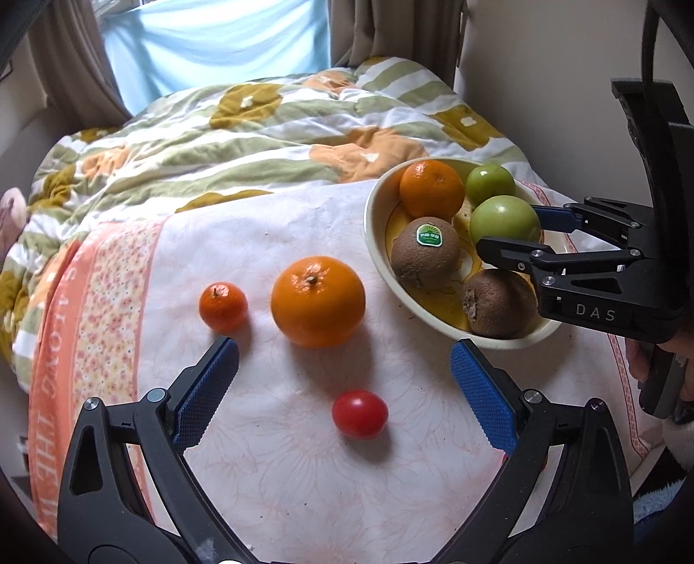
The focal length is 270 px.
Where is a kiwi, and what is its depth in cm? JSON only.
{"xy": [425, 253], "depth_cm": 17.1}
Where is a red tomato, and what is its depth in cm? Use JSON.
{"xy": [360, 414], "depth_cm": 13.3}
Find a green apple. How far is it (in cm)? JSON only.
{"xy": [499, 216], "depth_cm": 15.6}
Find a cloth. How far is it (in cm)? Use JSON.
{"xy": [225, 54], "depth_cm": 89.3}
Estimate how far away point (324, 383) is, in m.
0.166
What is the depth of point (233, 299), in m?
0.172
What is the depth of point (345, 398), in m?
0.143
